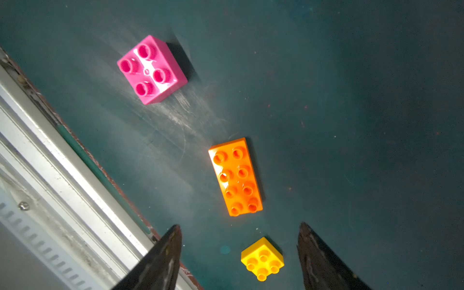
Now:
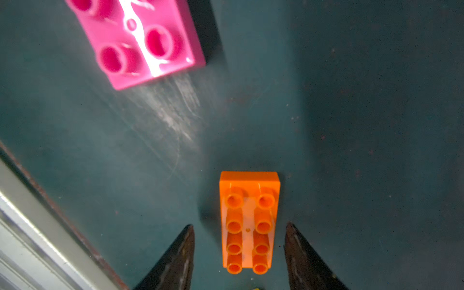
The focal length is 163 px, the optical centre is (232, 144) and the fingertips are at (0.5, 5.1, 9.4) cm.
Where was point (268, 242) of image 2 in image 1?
[250, 184]
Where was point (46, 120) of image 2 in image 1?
[112, 135]
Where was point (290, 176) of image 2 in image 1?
[256, 138]
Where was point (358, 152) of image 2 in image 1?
[297, 109]
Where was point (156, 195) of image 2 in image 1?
[177, 170]
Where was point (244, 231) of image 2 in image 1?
[230, 180]
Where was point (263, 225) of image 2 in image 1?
[241, 172]
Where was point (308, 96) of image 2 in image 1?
[250, 82]
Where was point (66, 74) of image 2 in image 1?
[120, 107]
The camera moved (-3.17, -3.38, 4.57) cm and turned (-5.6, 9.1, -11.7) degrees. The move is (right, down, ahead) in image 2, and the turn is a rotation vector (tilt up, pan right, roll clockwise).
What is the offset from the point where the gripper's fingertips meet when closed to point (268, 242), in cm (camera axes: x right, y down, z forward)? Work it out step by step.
In image 1: (250, 184)
Lens distortion: small
Corrected for the turn = (250, 184) rotated by (5.6, -9.1, 11.7) degrees = (217, 168)
Shift in y = 168 - 242 = -74 px
Pixels from centre = 168 - 144 = 24 px
Depth = (focal length * move down - pixels from centre * move ahead) / shift = (163 * (-3.38) - 24 * 4.57) / (-74) = (-550.94 - 109.68) / (-74) = -660.62 / (-74) = 8.9 cm
Right of the camera ~ 2.0 cm
Down from the camera ~ 5.0 cm
From the fingertips = (right, down, depth) - fingertips = (2.0, 5.0, 8.9) - (0.5, 5.1, 9.4) = (1.5, -0.1, -0.5) cm
Would the fingertips close on that exact spot? yes
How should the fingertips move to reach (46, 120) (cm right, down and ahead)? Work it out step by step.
In image 1: (112, 135)
Lens distortion: small
Corrected for the turn = (112, 135) rotated by (5.6, -9.1, 11.7) degrees = (71, 85)
Shift in y = 85 - 120 = -35 px
Pixels from centre = 85 - 144 = -59 px
Depth = (focal length * move down - pixels from centre * move ahead) / shift = (163 * (-3.38) - (-59) * 4.57) / (-35) = (-550.94 - (-269.63)) / (-35) = -281.31 / (-35) = 8.0 cm
Right of the camera = (x - centre x) * depth / focal length = (46 - 232) * 8.0 / 163 = -9.1 cm
Down from the camera = (y - centre y) * depth / focal length = (120 - 144) * 8.0 / 163 = -1.2 cm
From the fingertips = (right, down, depth) - fingertips = (-9.1, -1.2, 8.0) - (0.5, 5.1, 9.4) = (-9.6, -6.3, -1.4) cm
Would the fingertips close on that exact spot? no
